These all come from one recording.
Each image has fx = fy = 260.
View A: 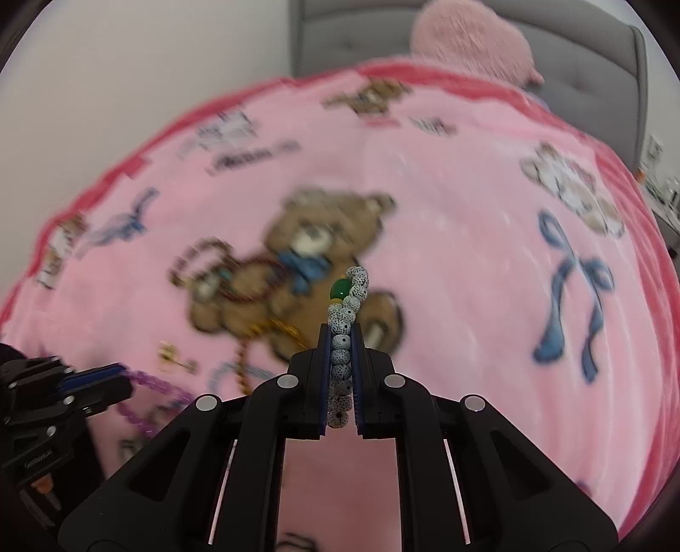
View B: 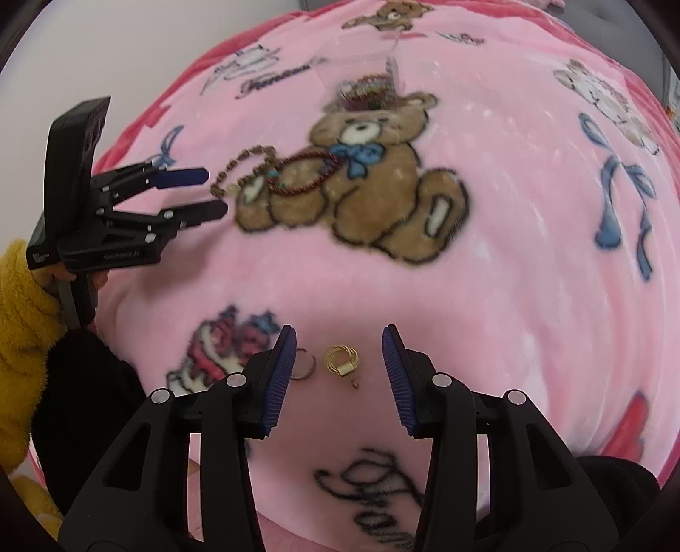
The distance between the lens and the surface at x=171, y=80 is 52.9 cm.
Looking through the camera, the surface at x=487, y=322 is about 12.8 cm away.
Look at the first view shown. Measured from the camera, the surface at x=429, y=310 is 19.0 cm away.
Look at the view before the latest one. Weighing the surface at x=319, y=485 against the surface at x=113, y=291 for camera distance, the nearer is the surface at x=319, y=485.
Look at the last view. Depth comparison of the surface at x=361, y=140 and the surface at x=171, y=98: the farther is the surface at x=171, y=98.
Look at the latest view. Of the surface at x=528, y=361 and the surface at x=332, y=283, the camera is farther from the surface at x=332, y=283.
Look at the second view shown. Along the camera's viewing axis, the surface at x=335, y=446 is 12.1 cm out.
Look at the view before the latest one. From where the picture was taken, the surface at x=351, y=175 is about 33.5 cm away.
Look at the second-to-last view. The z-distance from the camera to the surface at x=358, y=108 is 50.5 cm.
